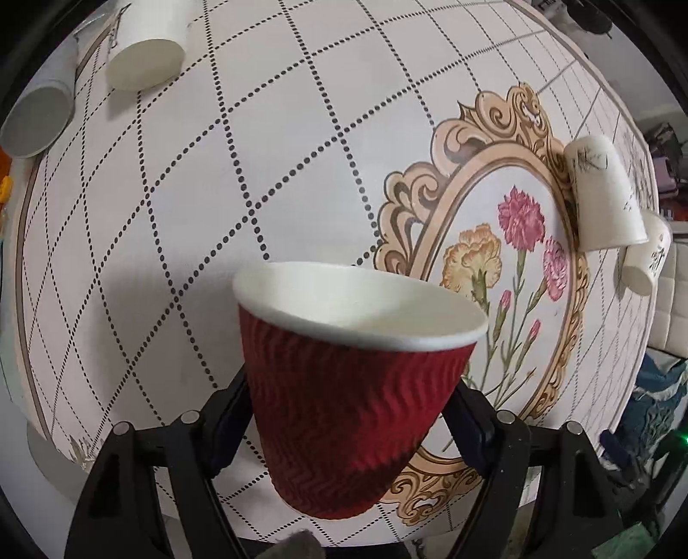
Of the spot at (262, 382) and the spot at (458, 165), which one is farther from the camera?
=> spot at (458, 165)
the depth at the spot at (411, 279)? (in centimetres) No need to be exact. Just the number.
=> 14
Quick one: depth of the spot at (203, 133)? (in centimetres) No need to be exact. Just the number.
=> 11
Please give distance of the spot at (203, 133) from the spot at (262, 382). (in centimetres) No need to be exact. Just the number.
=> 13
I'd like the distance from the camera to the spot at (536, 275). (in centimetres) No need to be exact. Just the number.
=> 15
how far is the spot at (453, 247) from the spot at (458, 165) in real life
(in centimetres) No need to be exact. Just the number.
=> 5
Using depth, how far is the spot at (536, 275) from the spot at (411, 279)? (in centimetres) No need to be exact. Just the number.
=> 10
